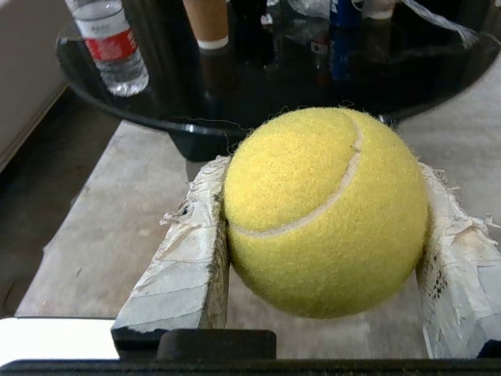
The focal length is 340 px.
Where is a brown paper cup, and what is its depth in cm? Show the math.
Location: (213, 26)
Edge pixels: (190, 25), (227, 22)
Size in the image = sqrt((227 - 190)^2 + (25 - 22)^2) = 37 px
Physical size ≈ 6.6 cm
Depth = focal length * physical size / size in the image = 340 * 6.6 / 37 = 60.6 cm
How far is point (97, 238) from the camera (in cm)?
88.8
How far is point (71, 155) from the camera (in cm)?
109.8
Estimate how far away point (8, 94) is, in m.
0.874
